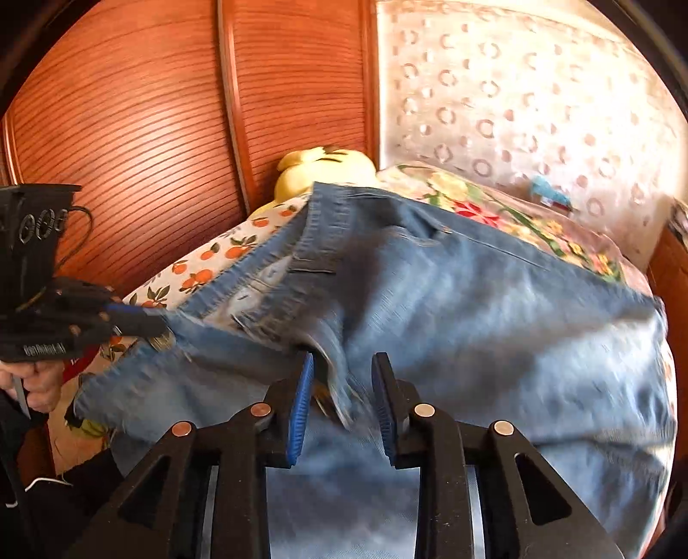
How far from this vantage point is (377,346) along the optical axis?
0.562 feet

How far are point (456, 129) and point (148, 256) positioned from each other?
194.5 cm

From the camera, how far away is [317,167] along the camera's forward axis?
0.722m

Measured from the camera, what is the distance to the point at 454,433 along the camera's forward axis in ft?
0.204

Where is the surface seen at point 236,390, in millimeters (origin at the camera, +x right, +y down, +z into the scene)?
(-73, 67, 166)

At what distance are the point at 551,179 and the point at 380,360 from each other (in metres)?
1.968

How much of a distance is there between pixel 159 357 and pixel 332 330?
157mm

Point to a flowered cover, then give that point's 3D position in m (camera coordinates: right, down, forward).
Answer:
[495, 207], at (0.638, -0.356, 0.940)

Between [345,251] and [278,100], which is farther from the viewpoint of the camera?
[278,100]

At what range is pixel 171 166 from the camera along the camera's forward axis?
0.568 m

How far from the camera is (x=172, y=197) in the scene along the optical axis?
2.022 ft

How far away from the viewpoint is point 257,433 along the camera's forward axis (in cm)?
6.6

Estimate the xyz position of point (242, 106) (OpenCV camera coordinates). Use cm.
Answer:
(-28.8, -54.4, 60.4)

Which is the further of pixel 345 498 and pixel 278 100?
pixel 278 100

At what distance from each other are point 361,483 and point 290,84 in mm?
982

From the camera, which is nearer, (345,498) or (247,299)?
(345,498)

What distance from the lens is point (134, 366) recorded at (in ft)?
0.596

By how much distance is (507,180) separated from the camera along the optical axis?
1.486m
